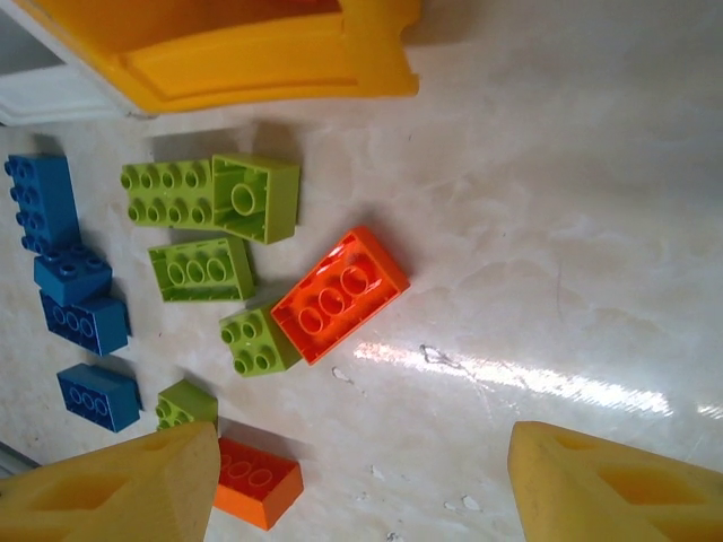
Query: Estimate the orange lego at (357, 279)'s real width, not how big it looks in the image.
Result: 3.1 cm
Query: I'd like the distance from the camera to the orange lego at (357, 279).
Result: 18.5 cm
